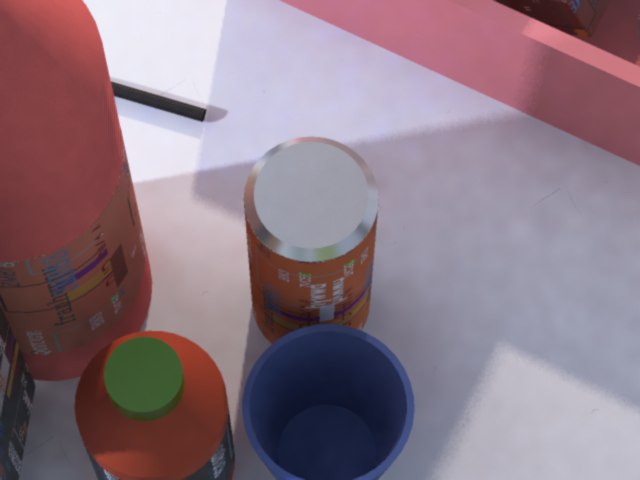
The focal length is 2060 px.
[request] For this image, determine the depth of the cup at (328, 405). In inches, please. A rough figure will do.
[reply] About 36 inches.
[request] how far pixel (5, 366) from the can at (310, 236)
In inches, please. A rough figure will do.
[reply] About 6 inches.
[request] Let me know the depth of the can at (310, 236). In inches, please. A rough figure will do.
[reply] About 31 inches.
